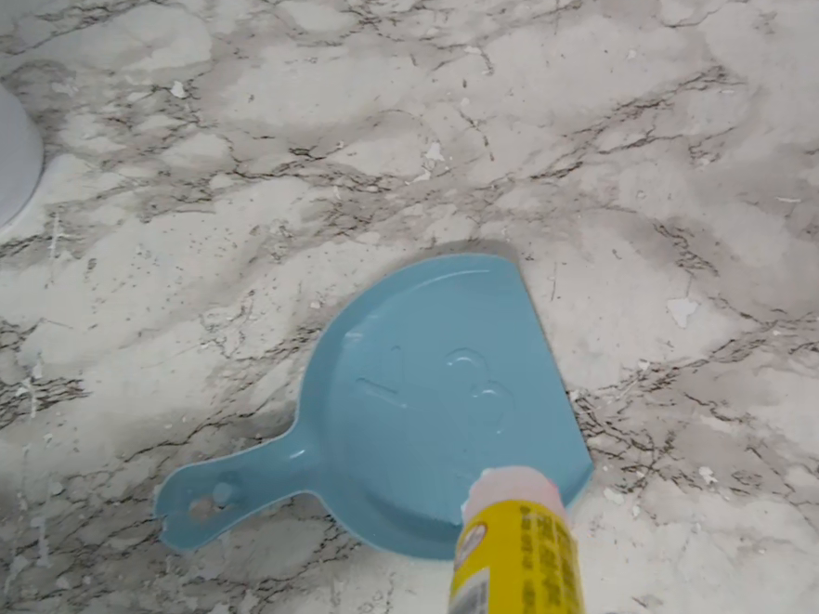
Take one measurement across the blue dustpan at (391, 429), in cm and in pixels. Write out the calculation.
Actual size ≈ 20.8 cm
Endpoints: (160, 536), (551, 356)
Size in the image = √((551 - 160)² + (536 - 356)²) = 430 px
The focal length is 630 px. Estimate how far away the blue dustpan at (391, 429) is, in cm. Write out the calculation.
Depth = focal length × actual size / size in the image = 630 × 20.8 / 430 = 30.5 cm
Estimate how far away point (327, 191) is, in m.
0.374
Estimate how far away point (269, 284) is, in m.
0.363
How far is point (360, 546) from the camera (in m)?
0.319
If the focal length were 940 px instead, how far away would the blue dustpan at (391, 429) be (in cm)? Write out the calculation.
Depth = focal length × actual size / size in the image = 940 × 20.8 / 430 = 45.5 cm
